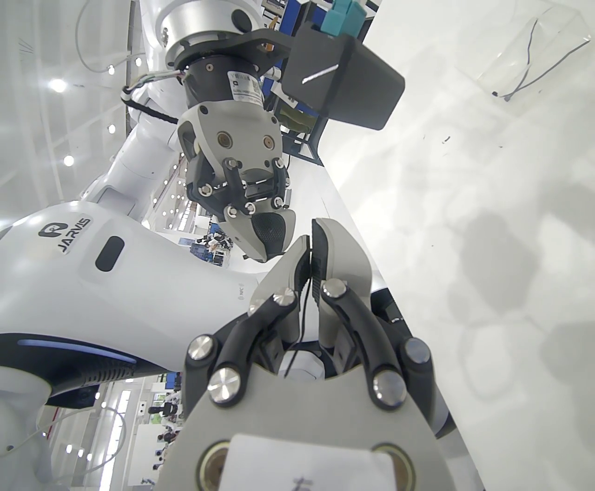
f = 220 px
Let me know the depth of the spot at <269, 142>. Use inches. Just the number.
Answer: 7.1
Tell me which of the spot at <88, 247> and the spot at <516, 389> sits nearer to the lens.
Answer: spot at <516, 389>
The spot at <126, 10> is how far from the camera in inches? Just the number.
Answer: 137.2
Along the viewing direction, how far away is the spot at <76, 154> in inches? Just the number.
Answer: 141.6
